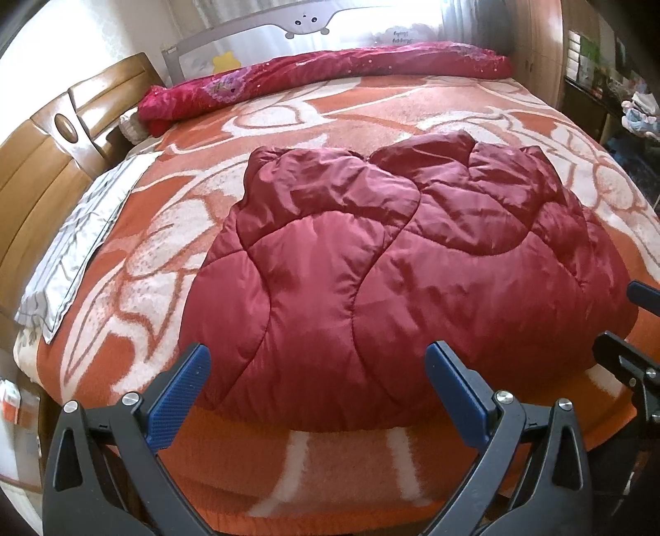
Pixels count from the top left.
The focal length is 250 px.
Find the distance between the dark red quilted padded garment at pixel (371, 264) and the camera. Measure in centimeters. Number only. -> 18.0
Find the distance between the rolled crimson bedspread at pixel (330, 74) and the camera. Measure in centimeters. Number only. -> 80.2
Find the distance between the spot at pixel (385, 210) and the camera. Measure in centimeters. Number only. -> 21.0
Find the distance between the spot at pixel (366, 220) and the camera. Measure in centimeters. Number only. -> 21.2
